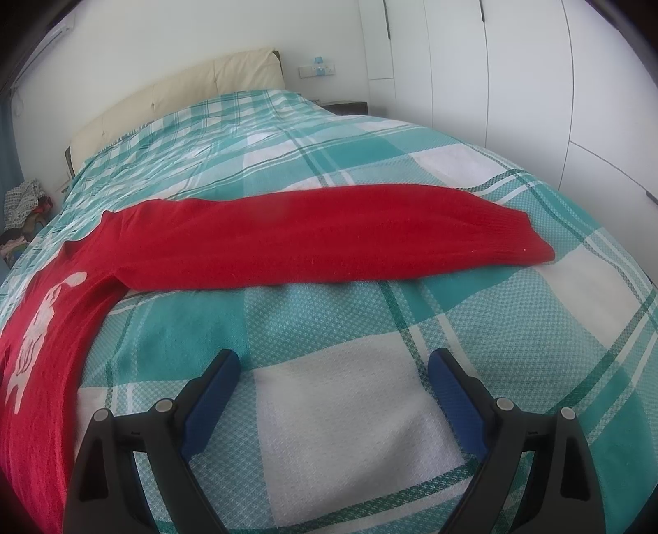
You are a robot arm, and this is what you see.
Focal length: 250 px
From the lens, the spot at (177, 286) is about 6.0 inches away.
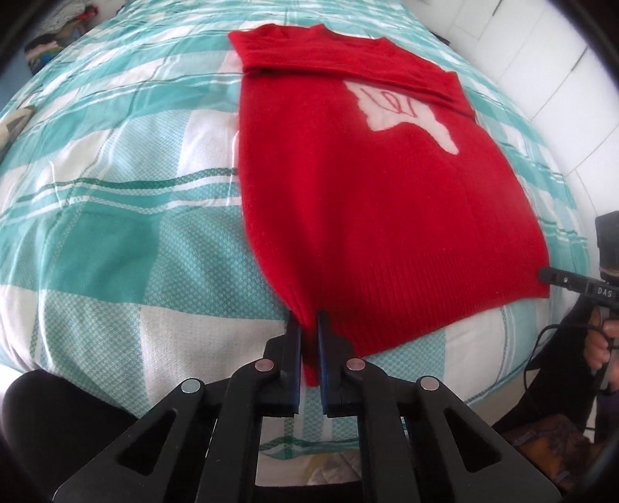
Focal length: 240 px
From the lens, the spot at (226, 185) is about 5.5 inches away.
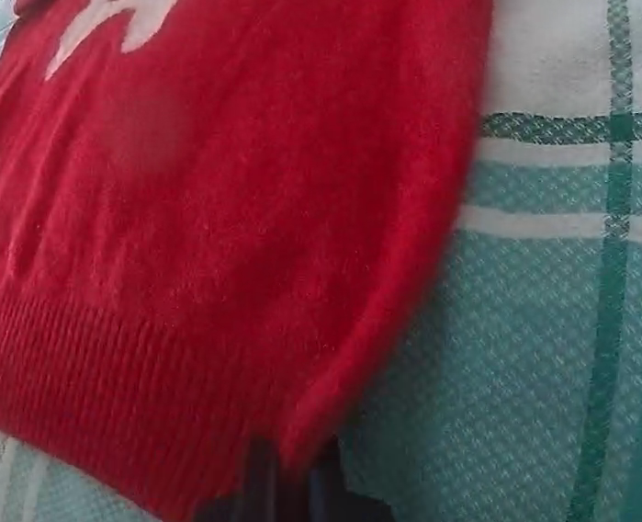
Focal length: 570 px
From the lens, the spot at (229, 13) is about 7.1 inches away.
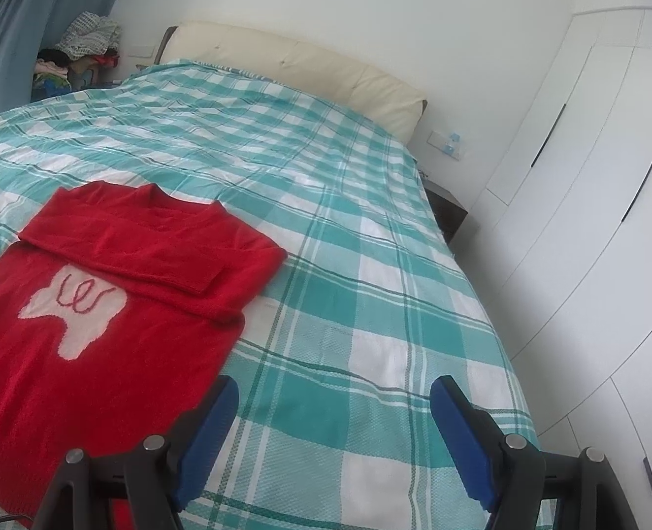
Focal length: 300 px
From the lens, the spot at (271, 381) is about 10.8 inches away.
